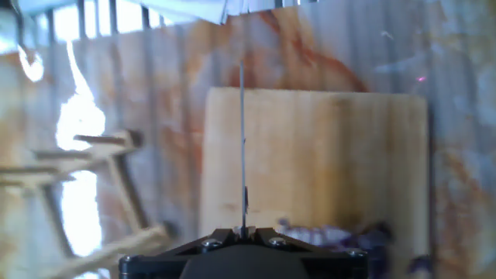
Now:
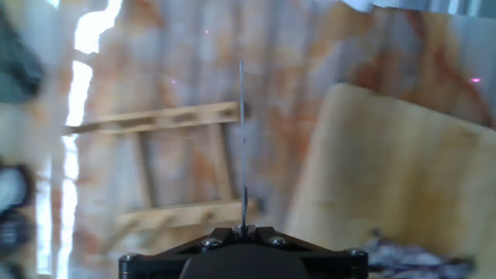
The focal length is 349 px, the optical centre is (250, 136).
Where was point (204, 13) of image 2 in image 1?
[84, 61]
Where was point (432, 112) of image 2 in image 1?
[303, 91]
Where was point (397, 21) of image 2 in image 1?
[253, 23]
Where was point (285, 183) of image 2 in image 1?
[192, 197]
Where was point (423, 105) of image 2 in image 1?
[298, 89]
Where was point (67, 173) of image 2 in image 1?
out of view
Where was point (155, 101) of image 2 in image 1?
[55, 151]
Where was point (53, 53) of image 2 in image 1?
out of view
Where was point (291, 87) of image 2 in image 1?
[175, 104]
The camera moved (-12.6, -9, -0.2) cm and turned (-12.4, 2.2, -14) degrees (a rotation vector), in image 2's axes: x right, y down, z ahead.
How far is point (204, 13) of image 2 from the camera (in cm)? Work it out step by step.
Match in image 1: (84, 61)
Lens distortion: small
Corrected for the turn = (84, 61) rotated by (12.4, -2.2, 14) degrees = (87, -70)
Shift in x = 87 − 204 = -117 px
Pixels from centre = 87 − 250 = -163 px
Depth = (focal length × move right − pixels from centre × move ahead) / shift = (349 × (-12.6) − (-163) × (-0.2)) / (-117) = (-4397.4 − 32.6) / (-117) = -4430 / (-117) = 37.9 cm
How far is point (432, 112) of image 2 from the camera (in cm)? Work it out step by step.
Match in image 1: (303, 91)
Lens distortion: small
Corrected for the turn = (303, 91) rotated by (12.4, -2.2, 14) degrees = (311, 26)
Shift in x = 311 − 432 = -121 px
Pixels from centre = 311 − 250 = 61 px
Depth = (focal length × move right − pixels from centre × move ahead) / shift = (349 × (-12.6) − 61 × (-0.2)) / (-121) = (-4397.4 − (-12.2)) / (-121) = -4385.2 / (-121) = 36.2 cm
